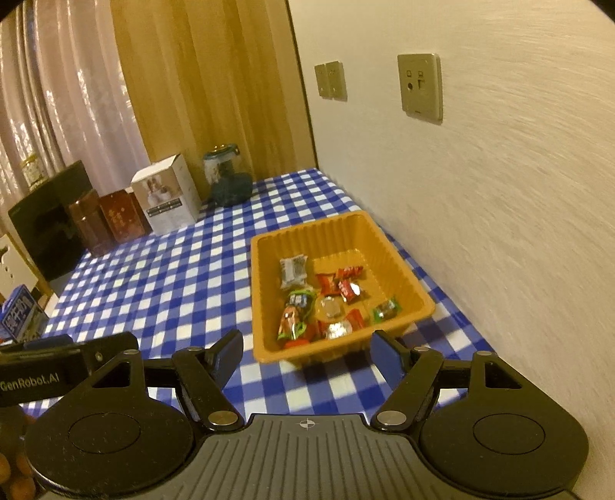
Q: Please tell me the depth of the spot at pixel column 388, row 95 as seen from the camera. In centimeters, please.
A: 37.7
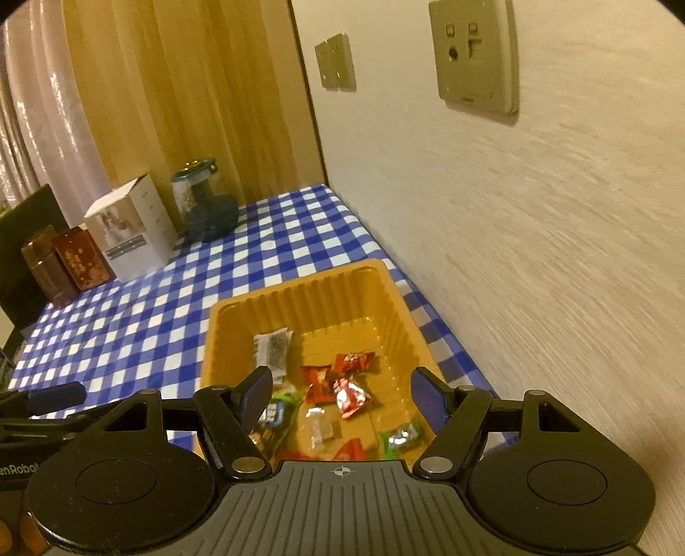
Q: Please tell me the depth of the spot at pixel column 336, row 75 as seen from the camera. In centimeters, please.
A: 40.7
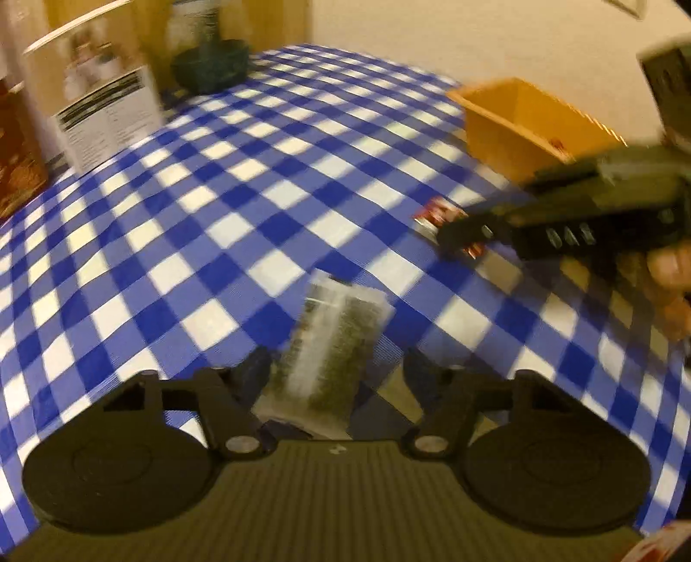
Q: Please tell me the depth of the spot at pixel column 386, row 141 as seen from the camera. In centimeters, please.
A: 30.9
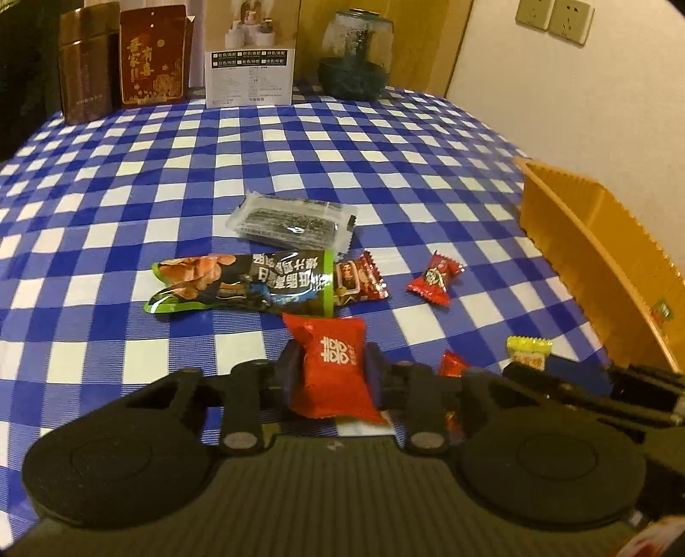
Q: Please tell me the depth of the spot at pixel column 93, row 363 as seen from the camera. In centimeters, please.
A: 13.7
